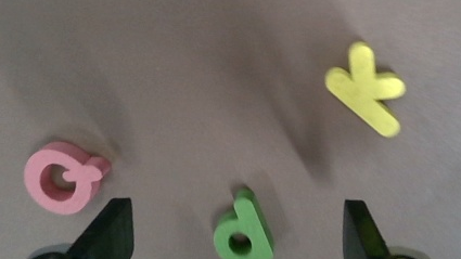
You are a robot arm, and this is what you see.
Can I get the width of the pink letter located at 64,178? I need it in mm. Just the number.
33
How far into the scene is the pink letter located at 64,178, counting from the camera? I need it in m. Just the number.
0.184
